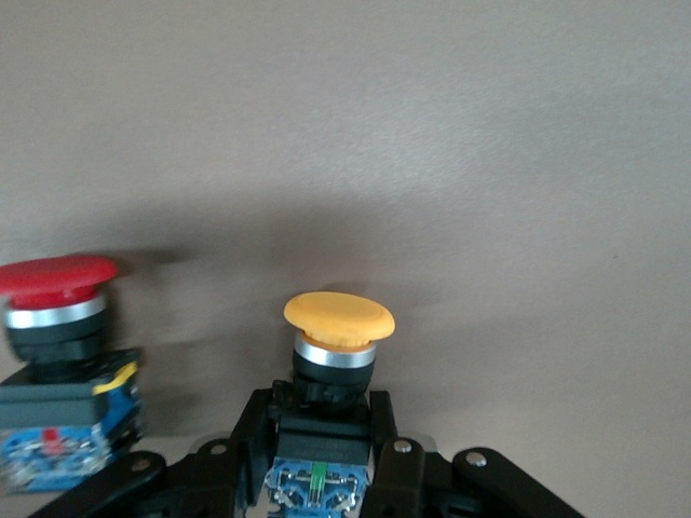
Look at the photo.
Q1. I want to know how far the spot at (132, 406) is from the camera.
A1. 6.5 inches

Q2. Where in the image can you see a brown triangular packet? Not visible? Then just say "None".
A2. None

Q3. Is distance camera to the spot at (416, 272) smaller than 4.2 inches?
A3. No

